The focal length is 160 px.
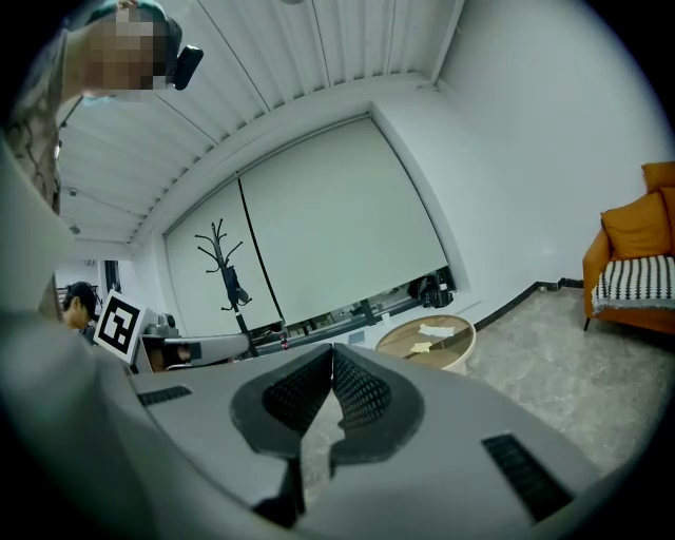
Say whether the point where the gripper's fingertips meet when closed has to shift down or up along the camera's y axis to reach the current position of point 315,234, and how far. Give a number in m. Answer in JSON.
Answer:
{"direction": "up", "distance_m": 0.373}

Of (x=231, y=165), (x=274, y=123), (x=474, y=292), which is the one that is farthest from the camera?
(x=231, y=165)

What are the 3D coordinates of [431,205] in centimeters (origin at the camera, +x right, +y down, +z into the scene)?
(88.7, -57.6, 127.8)

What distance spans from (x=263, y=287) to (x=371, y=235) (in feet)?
4.02

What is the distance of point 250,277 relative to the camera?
1.62m

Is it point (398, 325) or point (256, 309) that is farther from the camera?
point (256, 309)

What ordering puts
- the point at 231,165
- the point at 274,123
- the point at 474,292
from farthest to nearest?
1. the point at 231,165
2. the point at 274,123
3. the point at 474,292

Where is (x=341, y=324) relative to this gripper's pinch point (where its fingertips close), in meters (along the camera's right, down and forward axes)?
(0.074, 0.599, 1.665)

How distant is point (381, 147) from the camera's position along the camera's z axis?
141.3cm

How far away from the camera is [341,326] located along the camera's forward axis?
1702 millimetres

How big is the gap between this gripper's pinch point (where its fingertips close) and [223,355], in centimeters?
13.7

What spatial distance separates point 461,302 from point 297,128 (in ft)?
7.82

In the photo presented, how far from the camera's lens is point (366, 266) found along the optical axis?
1449 millimetres

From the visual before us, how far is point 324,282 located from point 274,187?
3.811 ft

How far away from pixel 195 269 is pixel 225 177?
126.4cm

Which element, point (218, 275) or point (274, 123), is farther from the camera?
point (218, 275)

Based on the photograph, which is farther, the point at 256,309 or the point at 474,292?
the point at 256,309

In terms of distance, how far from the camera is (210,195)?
169.3 cm

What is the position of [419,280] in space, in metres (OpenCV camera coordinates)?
(0.822, 0.121, 1.453)

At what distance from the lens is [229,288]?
1032mm

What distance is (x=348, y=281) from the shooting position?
4.831 feet

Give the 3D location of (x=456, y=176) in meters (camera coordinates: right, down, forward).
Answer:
(1.100, -0.831, 1.127)

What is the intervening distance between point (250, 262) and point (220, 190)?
1097 millimetres

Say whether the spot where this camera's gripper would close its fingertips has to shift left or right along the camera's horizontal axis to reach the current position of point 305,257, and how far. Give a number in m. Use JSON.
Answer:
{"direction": "left", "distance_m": 0.285}

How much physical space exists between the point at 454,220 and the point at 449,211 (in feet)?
0.29

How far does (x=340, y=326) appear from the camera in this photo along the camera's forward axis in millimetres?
1710

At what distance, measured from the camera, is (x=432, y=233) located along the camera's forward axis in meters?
1.36
